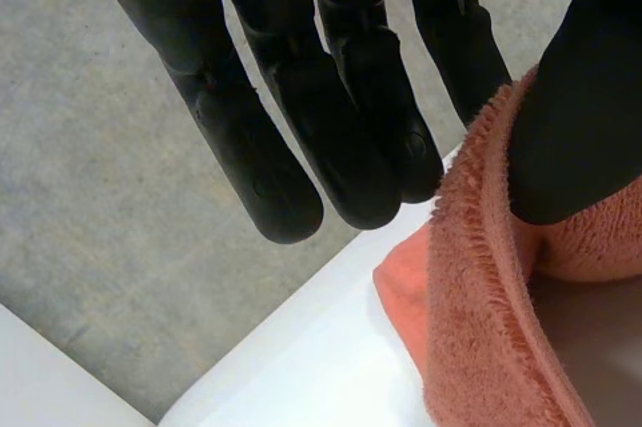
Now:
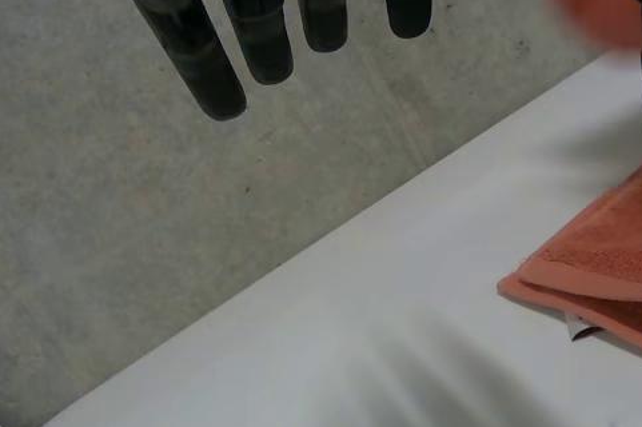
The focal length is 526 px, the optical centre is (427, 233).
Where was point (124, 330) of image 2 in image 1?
[226, 314]
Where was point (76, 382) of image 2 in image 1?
[192, 366]
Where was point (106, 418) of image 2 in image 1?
[224, 392]
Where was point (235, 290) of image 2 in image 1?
[319, 264]
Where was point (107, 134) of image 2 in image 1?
[181, 132]
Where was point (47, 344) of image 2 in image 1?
[162, 334]
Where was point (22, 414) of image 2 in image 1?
[151, 399]
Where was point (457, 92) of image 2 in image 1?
[505, 37]
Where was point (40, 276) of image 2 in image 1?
[146, 273]
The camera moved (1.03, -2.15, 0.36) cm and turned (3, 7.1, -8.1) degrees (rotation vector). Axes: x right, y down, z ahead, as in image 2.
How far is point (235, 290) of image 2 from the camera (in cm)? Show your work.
Same point in image 1: (319, 264)
Lens distortion: small
With the camera's turn undone = (319, 264) rotated by (-3, -7.1, 8.1) degrees = (243, 272)
Parallax in y = 272 − 290 = -18 px
Pixels from centre = 272 − 233 = 39 px
Depth = (focal length × move down − pixels from centre × move ahead) ÷ parallax = (526 × (-2.15) − 39 × 0.36) ÷ (-18) = (-1130.9 − 14.04) ÷ (-18) = -1144.94 ÷ (-18) = 63.6 cm
